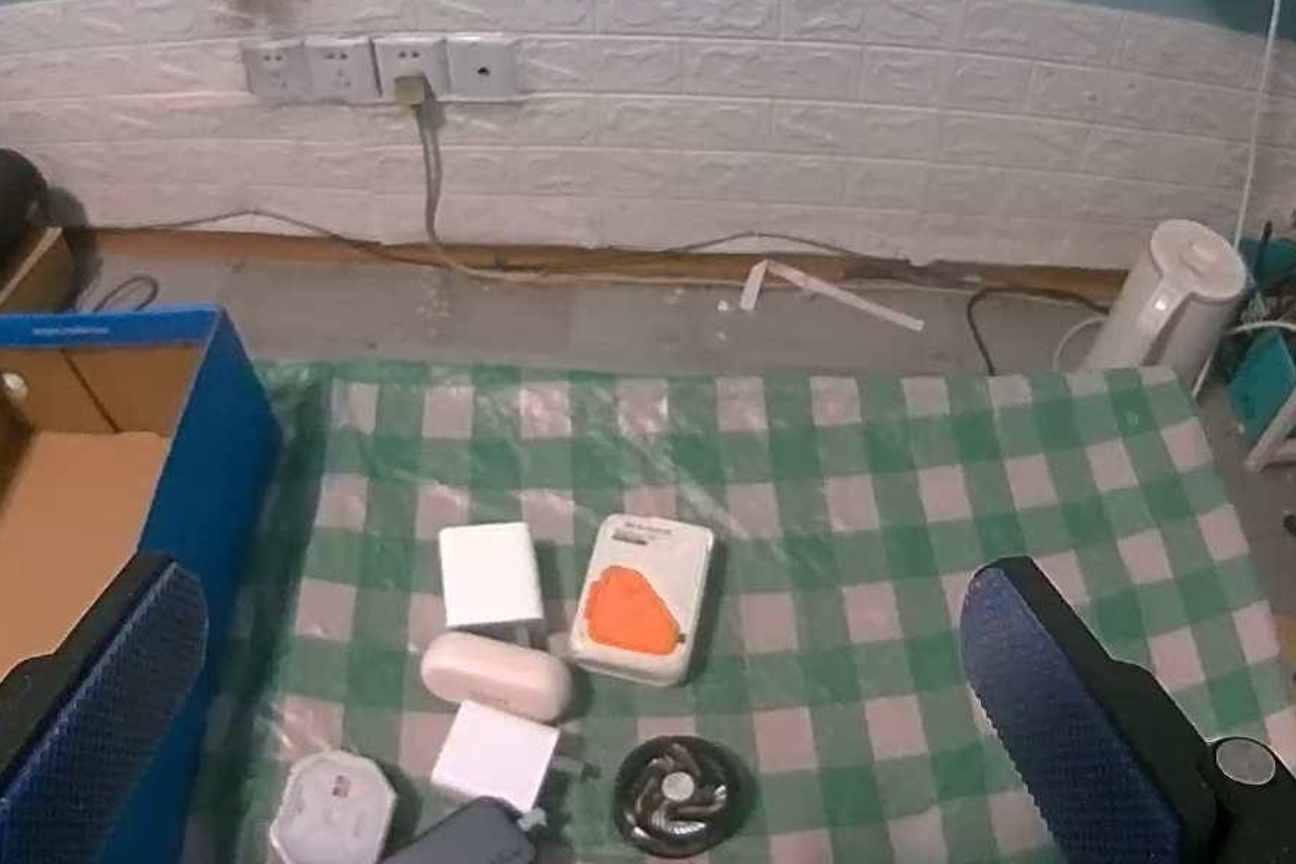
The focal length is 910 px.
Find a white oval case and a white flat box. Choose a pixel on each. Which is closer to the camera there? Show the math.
White oval case: at (498, 668), depth ≈ 42.3 cm
White flat box: at (486, 573), depth ≈ 46.8 cm
Depths: 42.3 < 46.8
Closer to the camera: white oval case
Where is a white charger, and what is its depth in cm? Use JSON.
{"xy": [498, 757], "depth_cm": 39.9}
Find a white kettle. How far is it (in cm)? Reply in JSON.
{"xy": [1165, 289], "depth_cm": 80.1}
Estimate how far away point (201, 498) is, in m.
0.445
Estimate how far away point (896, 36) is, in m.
0.929
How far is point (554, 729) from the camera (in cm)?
41.2
